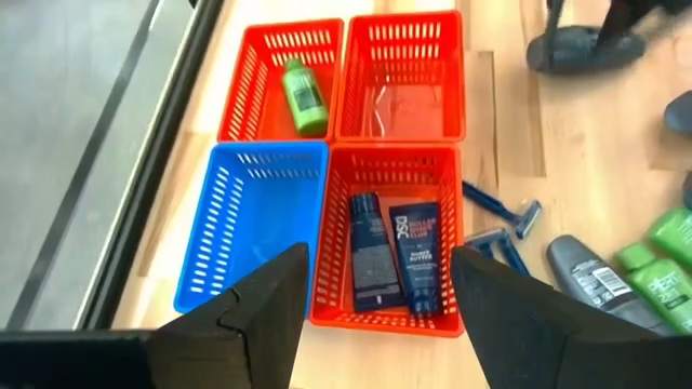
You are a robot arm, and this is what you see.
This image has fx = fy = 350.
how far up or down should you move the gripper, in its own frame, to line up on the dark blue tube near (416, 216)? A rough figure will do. down: 7cm
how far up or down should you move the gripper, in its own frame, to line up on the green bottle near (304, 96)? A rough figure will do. up: 3cm
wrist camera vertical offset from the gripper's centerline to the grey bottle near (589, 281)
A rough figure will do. down: 9cm
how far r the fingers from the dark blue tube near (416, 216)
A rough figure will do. approx. 22cm
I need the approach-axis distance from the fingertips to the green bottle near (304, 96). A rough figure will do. approx. 29cm
